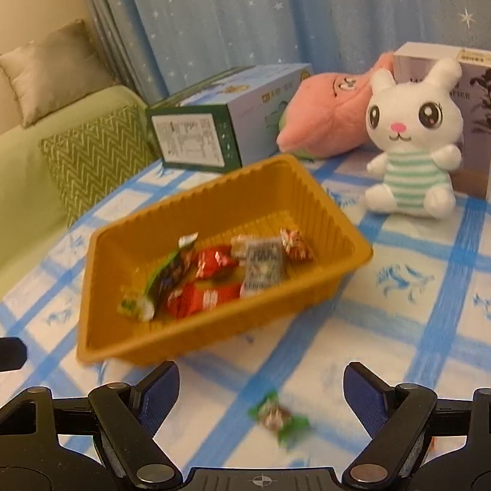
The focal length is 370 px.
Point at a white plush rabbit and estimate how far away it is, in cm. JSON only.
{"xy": [414, 121], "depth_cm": 33.9}
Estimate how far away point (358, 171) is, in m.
0.52
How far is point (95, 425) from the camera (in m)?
0.08
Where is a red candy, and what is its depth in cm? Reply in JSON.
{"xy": [215, 262], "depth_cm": 37.7}
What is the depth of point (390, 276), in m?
0.36
